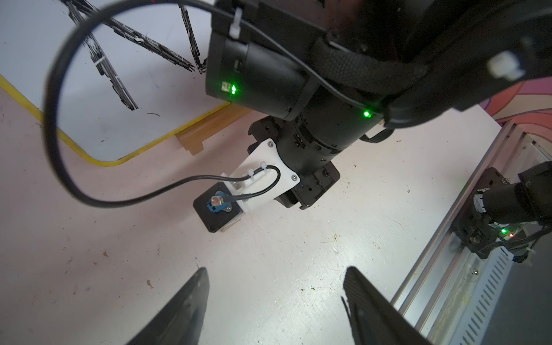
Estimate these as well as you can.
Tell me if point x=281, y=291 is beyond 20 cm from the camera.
yes
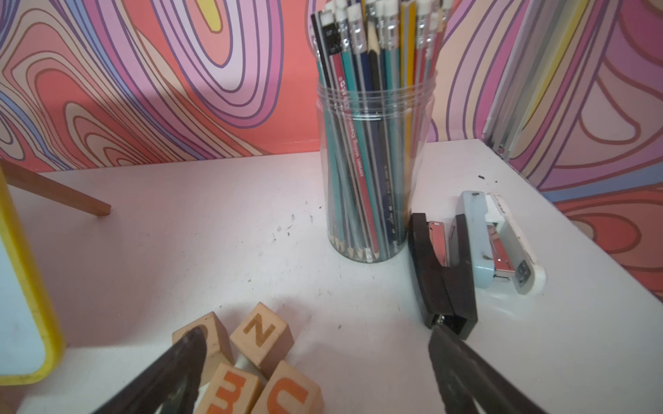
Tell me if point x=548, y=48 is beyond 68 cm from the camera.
no
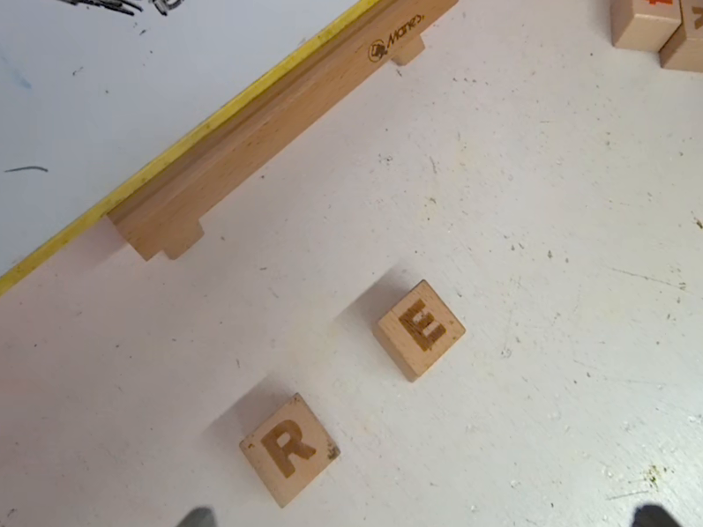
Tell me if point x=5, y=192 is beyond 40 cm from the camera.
no
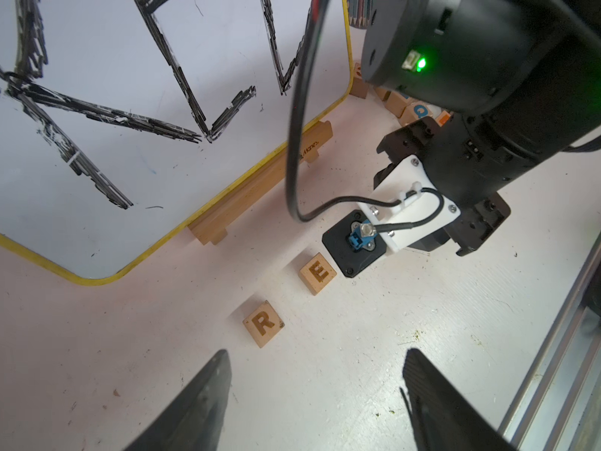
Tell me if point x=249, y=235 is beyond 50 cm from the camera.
no
